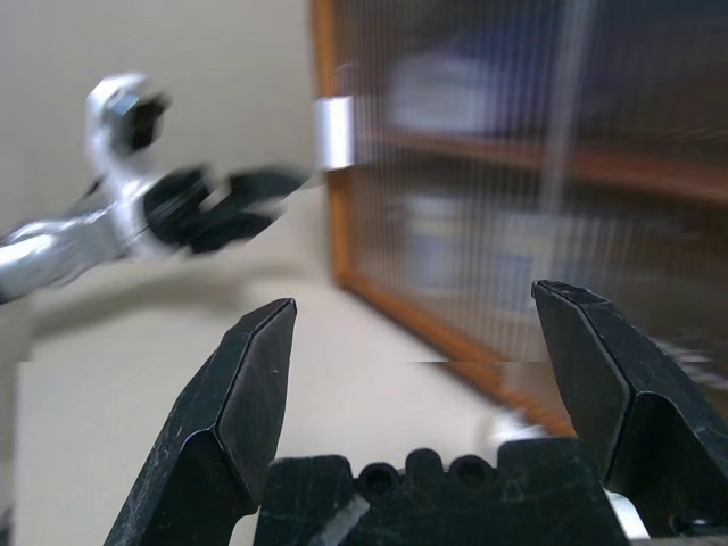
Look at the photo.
Looking at this photo, what's the depth of the spot at (554, 269) in cm?
22.2

distance camera the spot at (432, 208)
In cm, please.
29.1

Say the depth of the spot at (619, 288). In cm, please.
19.8

How much distance separates the camera from the spot at (240, 324) in cm?
9.3

depth from camera for the spot at (497, 313)
In cm, please.
26.0

